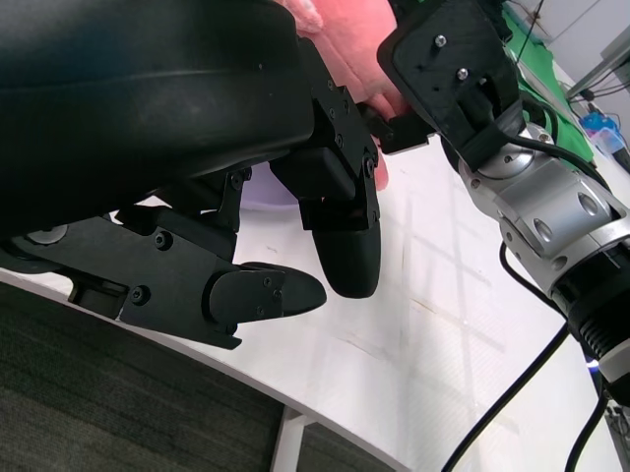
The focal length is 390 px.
(1) How far away does the doll at pixel [340, 40] sit from the point where this was shot?
Solution: approx. 29.3 cm
(2) Could you estimate how far the point at [156, 103] is from the camera?
Solution: approx. 6.2 cm
(3) How far is the point at [23, 302] from where the picture was taken?
Solution: approx. 82.7 cm
